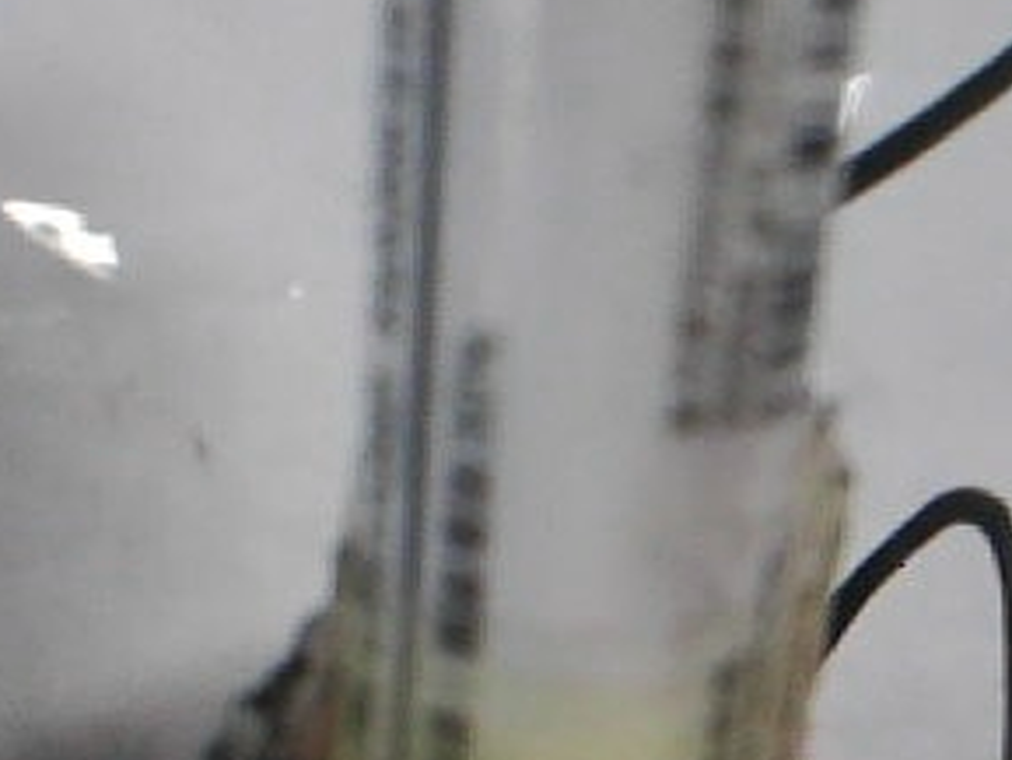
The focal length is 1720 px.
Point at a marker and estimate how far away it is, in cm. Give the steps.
Pixel: (569, 656)
Opposite edges: (337, 594), (816, 630)
Apparent size = √((816 - 337)² + (630 - 594)²) = 480 px
Physical size ≈ 1.7 cm
Distance = focal length × physical size / apparent size = 1720 × 1.7 / 480 = 6.1 cm
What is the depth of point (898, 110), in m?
0.134
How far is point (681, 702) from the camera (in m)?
0.059
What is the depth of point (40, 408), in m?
0.100
